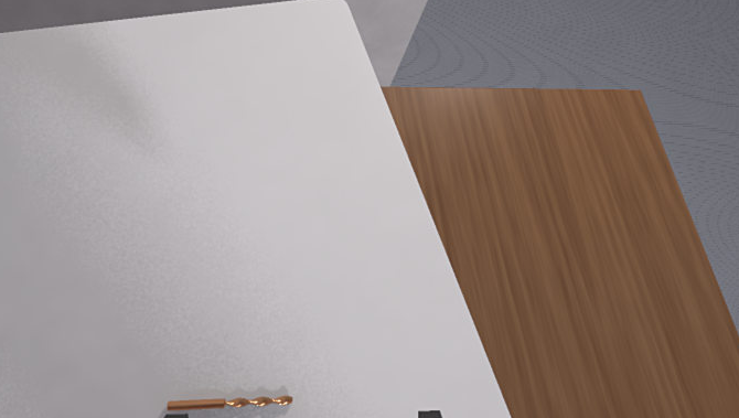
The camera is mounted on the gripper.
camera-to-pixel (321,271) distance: 9.4 in
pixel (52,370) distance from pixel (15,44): 6.6 in
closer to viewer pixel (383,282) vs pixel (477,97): pixel (383,282)
